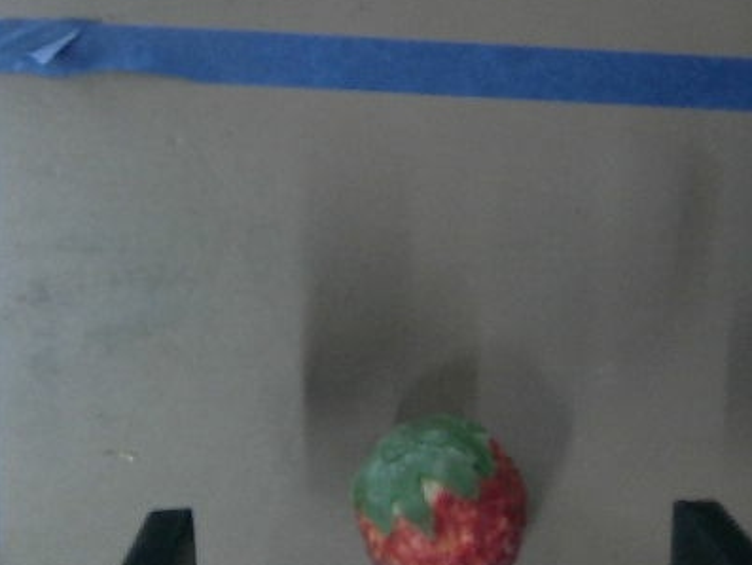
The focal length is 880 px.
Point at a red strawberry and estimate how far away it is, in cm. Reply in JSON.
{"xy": [438, 493], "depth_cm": 15.2}
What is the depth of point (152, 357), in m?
0.17
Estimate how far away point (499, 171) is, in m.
0.17
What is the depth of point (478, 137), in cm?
16.6
